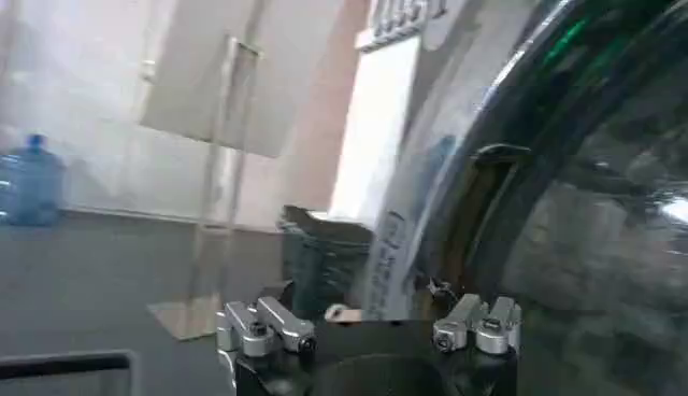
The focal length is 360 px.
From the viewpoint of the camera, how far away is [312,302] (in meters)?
1.599

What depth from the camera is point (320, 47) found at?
1.403m
